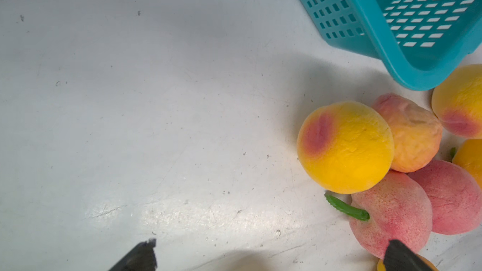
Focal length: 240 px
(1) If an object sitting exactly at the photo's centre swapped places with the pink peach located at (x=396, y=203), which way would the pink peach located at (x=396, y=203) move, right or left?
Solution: left
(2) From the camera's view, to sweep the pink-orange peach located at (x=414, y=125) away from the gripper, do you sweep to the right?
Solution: yes
